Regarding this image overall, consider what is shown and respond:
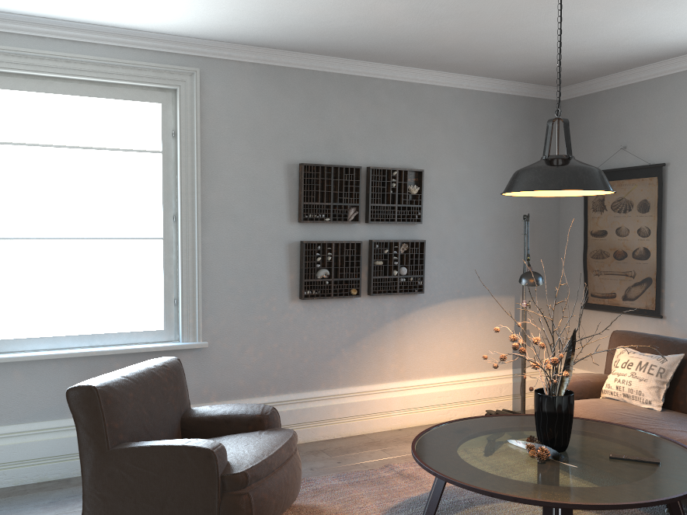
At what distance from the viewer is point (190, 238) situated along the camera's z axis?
4535 mm

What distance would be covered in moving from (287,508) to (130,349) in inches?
63.2

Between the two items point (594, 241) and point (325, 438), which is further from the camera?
point (594, 241)

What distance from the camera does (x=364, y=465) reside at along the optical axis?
4.40 metres

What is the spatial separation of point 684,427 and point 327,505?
77.4 inches

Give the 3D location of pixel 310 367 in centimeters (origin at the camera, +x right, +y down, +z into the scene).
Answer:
(-24, 80, 496)

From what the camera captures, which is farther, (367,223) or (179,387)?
(367,223)

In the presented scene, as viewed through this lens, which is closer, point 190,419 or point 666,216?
point 190,419

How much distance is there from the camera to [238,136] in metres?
4.68

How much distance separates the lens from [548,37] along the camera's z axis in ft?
14.4

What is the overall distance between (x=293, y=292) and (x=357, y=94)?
5.00ft

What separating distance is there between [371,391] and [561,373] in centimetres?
229

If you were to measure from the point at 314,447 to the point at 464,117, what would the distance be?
2793 millimetres

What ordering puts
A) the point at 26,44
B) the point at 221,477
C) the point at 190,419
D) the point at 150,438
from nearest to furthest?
1. the point at 221,477
2. the point at 150,438
3. the point at 190,419
4. the point at 26,44

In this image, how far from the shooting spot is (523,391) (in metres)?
4.82

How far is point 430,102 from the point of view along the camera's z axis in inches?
211

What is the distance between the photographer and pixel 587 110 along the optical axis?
5.68m

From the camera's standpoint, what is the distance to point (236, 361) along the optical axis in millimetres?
4711

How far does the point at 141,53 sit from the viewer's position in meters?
4.39

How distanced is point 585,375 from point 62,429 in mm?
3350

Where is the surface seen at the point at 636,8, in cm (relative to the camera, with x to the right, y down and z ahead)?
(163, -138, 382)

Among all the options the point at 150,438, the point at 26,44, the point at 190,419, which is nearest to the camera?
the point at 150,438

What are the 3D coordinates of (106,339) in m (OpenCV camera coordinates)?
(-1.49, 0.52, 4.37)
